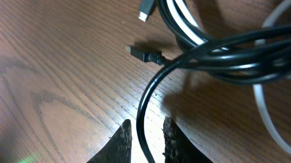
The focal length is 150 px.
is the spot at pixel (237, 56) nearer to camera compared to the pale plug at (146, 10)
Yes
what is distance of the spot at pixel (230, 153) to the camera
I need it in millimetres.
104 millimetres
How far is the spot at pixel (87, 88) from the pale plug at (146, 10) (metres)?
0.094 metres
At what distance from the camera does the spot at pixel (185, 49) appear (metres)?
0.107 metres
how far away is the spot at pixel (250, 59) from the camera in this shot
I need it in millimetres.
78 millimetres
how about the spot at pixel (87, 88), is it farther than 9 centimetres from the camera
Yes
